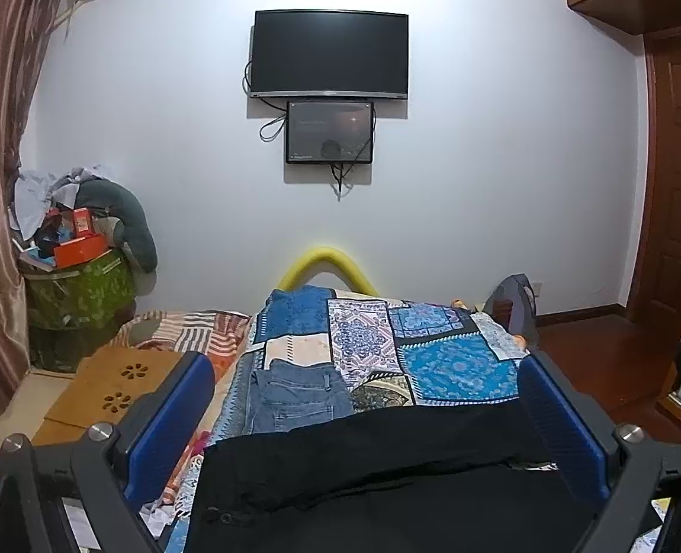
Question: Can you see a bed?
Answer: Yes

Question: If you measured straight from the surface at (317, 82) to the surface at (394, 71) with a ruler, what would you get in m? Just the number.
Answer: 0.36

